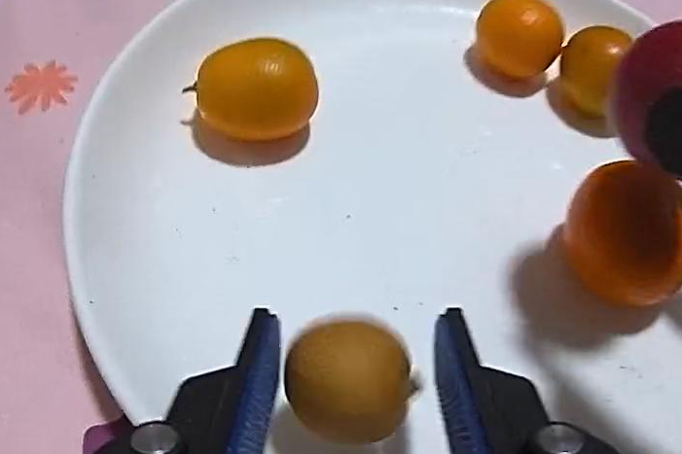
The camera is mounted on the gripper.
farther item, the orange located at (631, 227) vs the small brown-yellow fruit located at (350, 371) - the orange
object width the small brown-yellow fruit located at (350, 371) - 1 inch
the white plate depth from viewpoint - 8 inches
